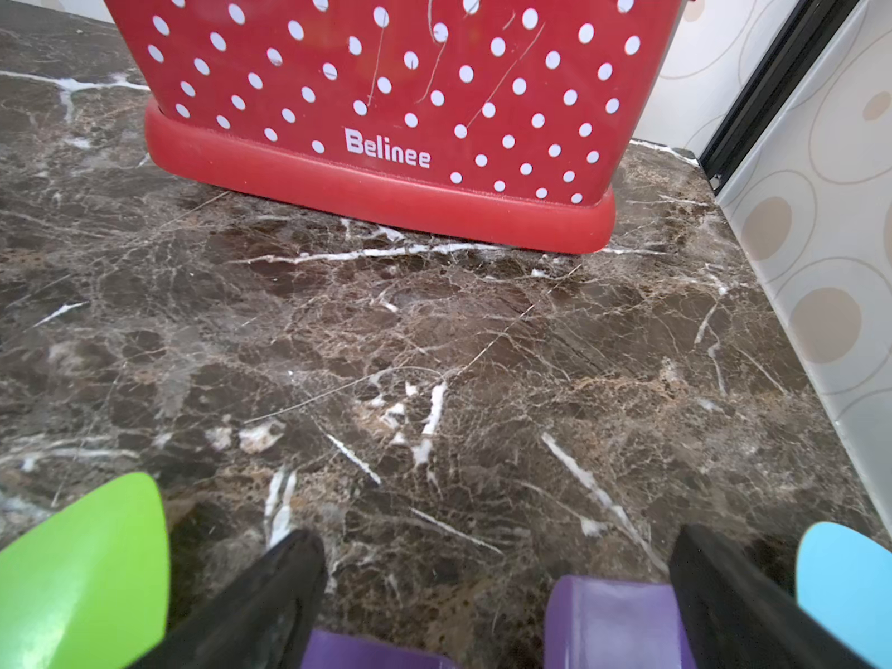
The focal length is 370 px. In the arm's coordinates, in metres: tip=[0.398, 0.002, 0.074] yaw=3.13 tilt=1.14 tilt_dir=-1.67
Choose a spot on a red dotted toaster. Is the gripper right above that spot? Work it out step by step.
Red dotted toaster: pixel (446, 117)
Going straight down, the gripper lands at: (468, 580)
Gap right in the picture ≈ -0.033 m
Gap up in the picture ≈ 0.168 m
Picture right, in the arm's axes = (cos(yaw), sin(yaw)) = (cos(3.13), sin(3.13)) = (-1.000, 0.012)
Picture up, in the arm's axes = (-sin(yaw), cos(yaw)) = (-0.012, -1.000)
Move = gap right × picture right + gap up × picture up = -0.033 × (-1.000, 0.012) + 0.168 × (-0.012, -1.000) = (0.031, -0.168) m
Target = tip + move = (0.398, 0.002) + (0.031, -0.168) = (0.429, -0.166) m
Length of the move = √(0.031² + (-0.168)²) = 0.171 m
Lined up (within 0.02 m)? 0.171 ≥ 0.02, so no
